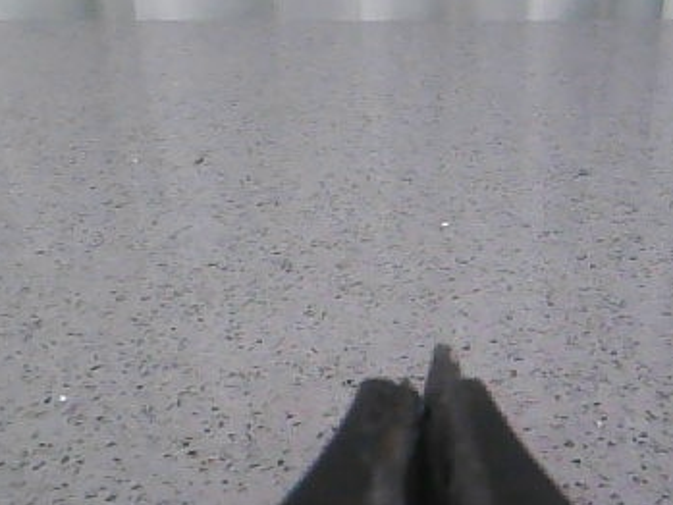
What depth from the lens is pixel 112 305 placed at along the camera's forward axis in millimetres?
332

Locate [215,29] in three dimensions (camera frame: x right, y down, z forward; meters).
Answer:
(-0.091, -0.168, 0.721)

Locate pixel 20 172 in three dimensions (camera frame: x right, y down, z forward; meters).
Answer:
(-0.145, -0.037, 0.453)

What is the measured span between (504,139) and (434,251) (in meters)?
0.137

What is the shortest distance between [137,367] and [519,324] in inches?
4.75

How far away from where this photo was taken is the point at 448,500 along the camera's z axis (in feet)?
0.308

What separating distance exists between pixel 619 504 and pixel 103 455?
133mm

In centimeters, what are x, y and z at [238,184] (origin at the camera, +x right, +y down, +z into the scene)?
(-4.4, -3.1, 43.0)

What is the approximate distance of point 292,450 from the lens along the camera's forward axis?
253 millimetres

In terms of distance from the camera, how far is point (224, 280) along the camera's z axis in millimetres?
344

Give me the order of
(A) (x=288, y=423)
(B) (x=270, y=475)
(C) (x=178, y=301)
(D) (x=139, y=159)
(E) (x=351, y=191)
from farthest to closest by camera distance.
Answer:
1. (D) (x=139, y=159)
2. (E) (x=351, y=191)
3. (C) (x=178, y=301)
4. (A) (x=288, y=423)
5. (B) (x=270, y=475)

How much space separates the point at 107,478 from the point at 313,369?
0.068m

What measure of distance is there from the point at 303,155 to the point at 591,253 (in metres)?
0.165

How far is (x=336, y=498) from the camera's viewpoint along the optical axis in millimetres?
88

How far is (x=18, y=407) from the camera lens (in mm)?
279

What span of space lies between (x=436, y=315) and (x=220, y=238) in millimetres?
104

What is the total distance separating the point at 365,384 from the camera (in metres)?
0.116

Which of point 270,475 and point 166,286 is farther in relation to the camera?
point 166,286

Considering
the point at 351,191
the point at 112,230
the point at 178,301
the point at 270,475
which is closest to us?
the point at 270,475

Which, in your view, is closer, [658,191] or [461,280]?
[461,280]

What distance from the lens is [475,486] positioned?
90 mm

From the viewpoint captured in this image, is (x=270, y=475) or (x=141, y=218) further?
(x=141, y=218)

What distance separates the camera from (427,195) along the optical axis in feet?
1.346
